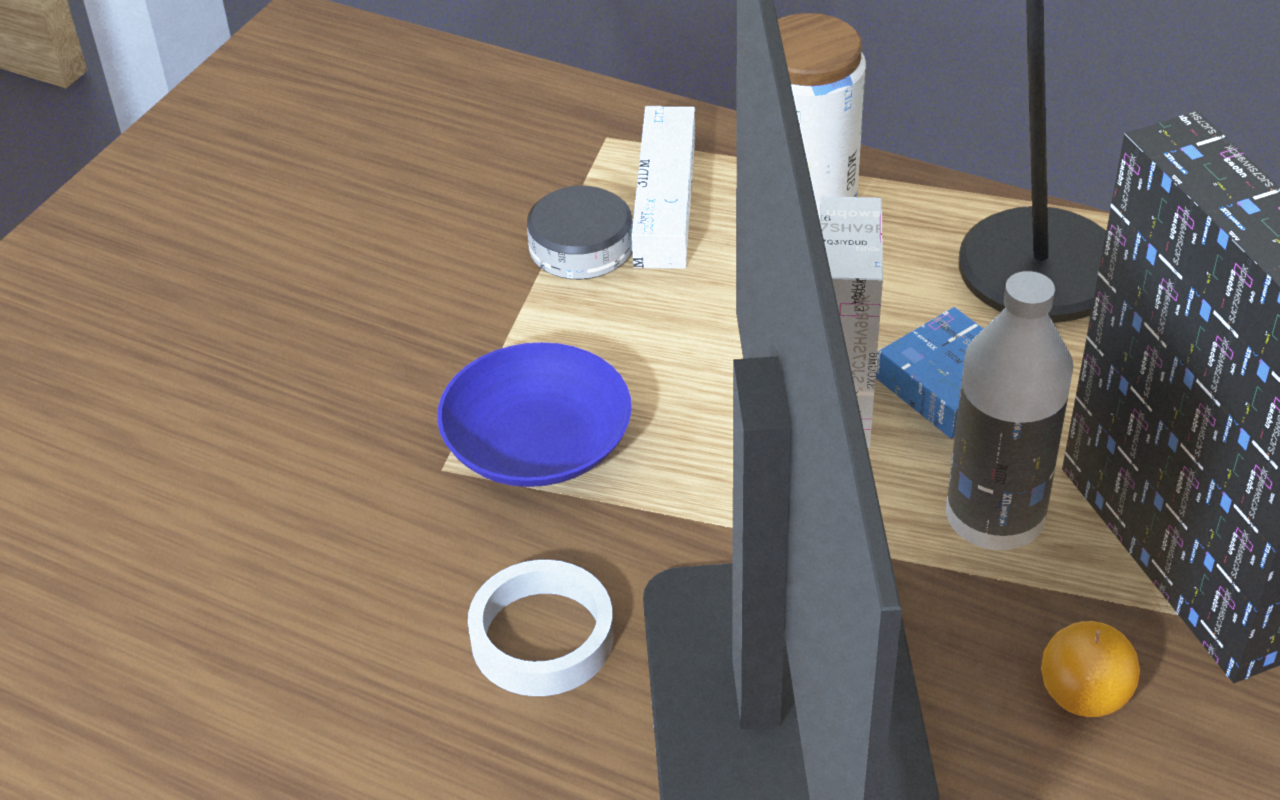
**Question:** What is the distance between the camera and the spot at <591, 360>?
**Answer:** 4.5 ft

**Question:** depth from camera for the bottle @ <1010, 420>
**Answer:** 3.9 ft

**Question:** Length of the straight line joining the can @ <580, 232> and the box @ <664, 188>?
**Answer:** 0.3 ft

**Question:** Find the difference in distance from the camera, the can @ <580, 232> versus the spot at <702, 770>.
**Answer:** 1.1 ft

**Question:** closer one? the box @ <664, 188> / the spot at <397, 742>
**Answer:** The spot at <397, 742>

